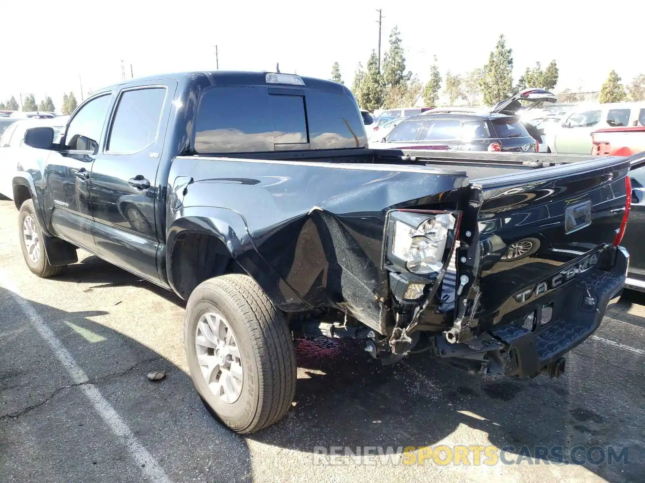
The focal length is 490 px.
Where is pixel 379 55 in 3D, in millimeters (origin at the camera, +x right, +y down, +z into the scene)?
(4850, -15819, 41312)

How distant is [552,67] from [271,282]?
4806 centimetres

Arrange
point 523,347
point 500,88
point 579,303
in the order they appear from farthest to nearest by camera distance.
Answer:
1. point 500,88
2. point 579,303
3. point 523,347

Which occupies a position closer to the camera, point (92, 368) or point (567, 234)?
point (567, 234)

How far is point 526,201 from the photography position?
220 centimetres

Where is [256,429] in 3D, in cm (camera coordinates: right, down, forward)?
(-37, 105, 270)

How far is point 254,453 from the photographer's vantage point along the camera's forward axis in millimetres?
2691

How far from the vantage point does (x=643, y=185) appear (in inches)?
180

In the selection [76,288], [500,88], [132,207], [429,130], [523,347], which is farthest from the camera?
[500,88]

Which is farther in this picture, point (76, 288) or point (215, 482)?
point (76, 288)

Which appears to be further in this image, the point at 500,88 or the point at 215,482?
the point at 500,88

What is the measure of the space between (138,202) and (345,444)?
2.13 meters

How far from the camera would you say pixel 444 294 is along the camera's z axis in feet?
7.17

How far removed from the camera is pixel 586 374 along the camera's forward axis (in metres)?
3.50

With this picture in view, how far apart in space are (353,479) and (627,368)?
236cm

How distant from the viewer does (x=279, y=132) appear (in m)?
3.70

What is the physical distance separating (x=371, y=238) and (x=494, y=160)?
232 centimetres

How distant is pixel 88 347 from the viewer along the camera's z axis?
3871mm

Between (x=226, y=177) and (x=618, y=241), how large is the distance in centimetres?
250

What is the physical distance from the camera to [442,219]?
195 centimetres

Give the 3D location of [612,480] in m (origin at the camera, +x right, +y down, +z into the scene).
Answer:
(1.48, 1.22, 2.47)

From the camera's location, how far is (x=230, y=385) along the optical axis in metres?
2.84

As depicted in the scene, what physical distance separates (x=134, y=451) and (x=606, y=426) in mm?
2734
